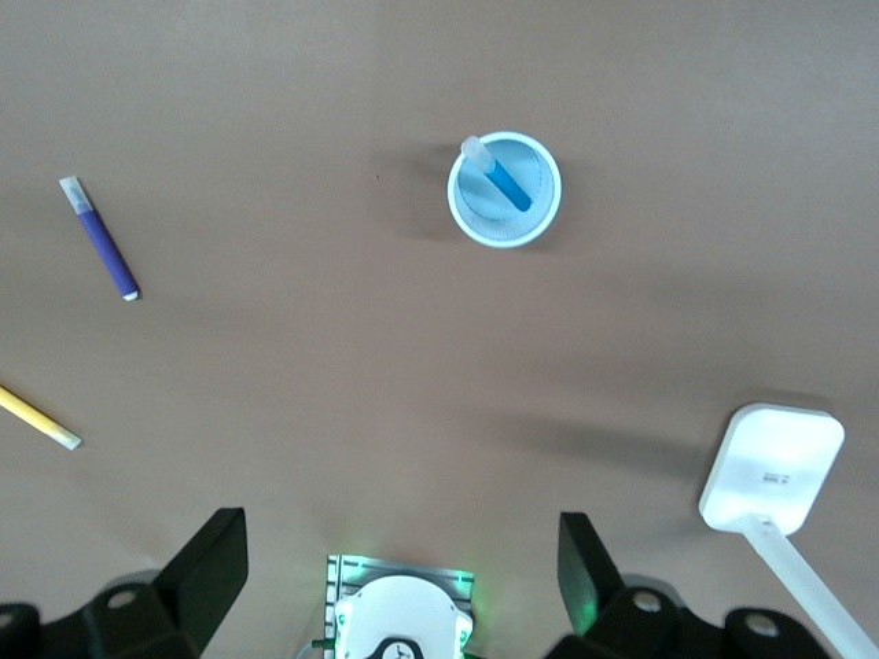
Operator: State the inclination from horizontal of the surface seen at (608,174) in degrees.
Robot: approximately 0 degrees
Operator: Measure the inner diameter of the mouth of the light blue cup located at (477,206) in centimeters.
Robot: approximately 8.1 cm
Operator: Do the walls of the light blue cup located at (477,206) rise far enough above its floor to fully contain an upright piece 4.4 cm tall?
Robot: yes
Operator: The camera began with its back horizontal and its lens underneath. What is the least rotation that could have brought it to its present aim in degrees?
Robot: approximately 22 degrees
